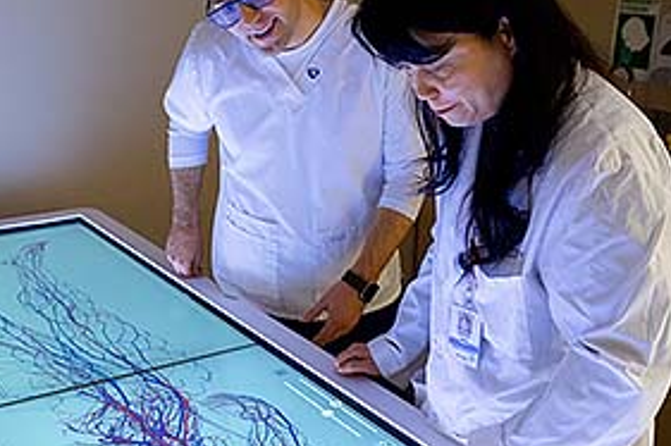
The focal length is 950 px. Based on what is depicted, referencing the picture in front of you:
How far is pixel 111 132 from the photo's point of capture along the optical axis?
2655 millimetres

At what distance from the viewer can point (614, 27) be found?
10.4ft

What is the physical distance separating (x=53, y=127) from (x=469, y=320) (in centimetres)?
165

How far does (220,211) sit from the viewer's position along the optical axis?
6.55 feet

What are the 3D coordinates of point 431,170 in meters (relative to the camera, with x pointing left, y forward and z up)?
(-0.13, 1.30, 0.07)

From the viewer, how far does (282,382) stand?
4.59 ft

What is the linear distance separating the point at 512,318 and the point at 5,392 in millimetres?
727

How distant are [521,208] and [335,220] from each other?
0.75 meters

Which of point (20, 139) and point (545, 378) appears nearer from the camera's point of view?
point (545, 378)

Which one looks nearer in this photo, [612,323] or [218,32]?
[612,323]

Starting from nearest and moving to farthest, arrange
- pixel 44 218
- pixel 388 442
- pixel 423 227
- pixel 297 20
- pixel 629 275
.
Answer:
1. pixel 629 275
2. pixel 388 442
3. pixel 297 20
4. pixel 44 218
5. pixel 423 227

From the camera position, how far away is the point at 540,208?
1090 mm

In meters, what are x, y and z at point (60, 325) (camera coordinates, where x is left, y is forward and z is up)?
(0.47, 1.59, -0.17)

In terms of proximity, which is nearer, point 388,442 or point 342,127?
point 388,442

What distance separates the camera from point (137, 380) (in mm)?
1397

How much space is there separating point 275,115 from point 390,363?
599 mm

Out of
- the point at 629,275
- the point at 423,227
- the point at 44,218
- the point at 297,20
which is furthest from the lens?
the point at 423,227

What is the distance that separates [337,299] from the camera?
177cm

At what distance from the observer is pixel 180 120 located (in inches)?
77.9

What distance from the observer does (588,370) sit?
1045 millimetres

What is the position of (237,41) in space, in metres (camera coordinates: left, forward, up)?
(0.19, 1.86, 0.35)

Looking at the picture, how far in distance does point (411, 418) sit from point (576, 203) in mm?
396

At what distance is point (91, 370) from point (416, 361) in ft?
1.64
